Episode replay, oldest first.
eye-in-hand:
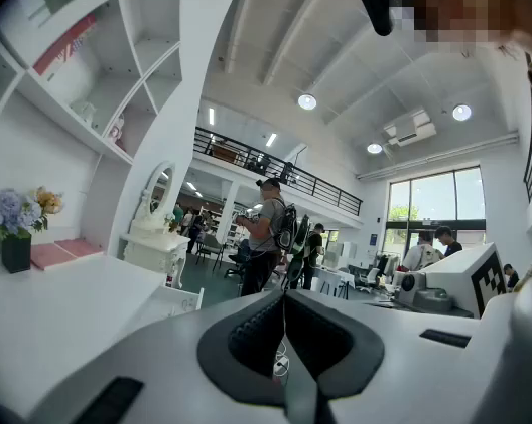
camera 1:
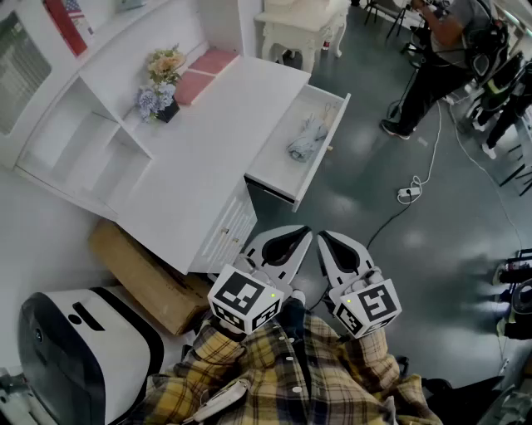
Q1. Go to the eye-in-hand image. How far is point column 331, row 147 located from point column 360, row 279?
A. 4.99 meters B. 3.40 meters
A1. A

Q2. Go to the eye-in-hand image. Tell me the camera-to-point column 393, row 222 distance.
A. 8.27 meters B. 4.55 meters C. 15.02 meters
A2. B

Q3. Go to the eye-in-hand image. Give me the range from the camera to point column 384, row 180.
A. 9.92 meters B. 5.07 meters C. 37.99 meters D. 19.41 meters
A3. B

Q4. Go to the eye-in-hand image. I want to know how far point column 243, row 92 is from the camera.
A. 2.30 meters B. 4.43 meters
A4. B

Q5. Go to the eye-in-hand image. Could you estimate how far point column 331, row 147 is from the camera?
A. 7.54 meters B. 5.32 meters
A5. B

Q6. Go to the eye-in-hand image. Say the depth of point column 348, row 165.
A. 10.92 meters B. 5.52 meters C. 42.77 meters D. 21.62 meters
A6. B

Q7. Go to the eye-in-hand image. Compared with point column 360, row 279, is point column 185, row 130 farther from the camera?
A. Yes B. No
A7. B

